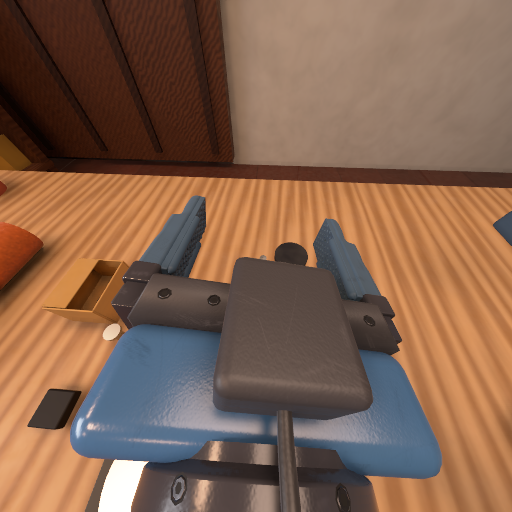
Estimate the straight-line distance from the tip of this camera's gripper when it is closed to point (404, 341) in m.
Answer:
0.522

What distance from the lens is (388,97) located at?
1.802 meters

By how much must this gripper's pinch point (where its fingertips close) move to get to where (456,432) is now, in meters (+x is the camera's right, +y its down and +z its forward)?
(0.379, 0.367, 0.203)

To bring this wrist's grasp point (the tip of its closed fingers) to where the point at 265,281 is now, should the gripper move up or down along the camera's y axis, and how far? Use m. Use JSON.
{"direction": "down", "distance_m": 0.035}

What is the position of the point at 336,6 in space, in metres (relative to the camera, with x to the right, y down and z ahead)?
(0.607, -1.880, 1.408)

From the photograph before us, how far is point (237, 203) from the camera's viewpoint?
77.2cm

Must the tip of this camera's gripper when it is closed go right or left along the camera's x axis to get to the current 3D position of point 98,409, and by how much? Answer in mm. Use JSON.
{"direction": "left", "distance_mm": 43}

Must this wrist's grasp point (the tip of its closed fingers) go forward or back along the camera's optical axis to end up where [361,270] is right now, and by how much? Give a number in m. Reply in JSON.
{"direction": "back", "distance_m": 0.046}

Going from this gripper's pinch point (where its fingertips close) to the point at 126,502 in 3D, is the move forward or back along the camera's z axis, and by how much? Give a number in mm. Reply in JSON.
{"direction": "forward", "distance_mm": 97}

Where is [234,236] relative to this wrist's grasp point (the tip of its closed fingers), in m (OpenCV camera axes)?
(-0.083, -0.041, 0.508)

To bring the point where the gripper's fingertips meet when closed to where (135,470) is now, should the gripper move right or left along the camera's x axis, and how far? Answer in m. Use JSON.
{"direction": "left", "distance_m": 0.180}

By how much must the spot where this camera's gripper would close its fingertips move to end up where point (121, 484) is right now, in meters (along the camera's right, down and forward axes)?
(-0.195, 0.348, 0.106)

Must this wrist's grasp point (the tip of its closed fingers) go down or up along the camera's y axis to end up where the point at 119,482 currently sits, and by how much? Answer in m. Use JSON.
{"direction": "down", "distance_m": 0.347}

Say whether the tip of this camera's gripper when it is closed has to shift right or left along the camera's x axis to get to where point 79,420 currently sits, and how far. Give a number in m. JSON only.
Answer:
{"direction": "left", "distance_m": 0.046}

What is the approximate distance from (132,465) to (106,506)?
43 millimetres

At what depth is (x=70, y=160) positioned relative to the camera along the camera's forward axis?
8.283 ft

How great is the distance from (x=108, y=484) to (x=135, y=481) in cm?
3.7

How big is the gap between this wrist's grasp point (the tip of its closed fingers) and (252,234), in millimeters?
515

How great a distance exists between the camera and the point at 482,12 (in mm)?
1382

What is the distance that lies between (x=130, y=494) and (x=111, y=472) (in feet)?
0.134
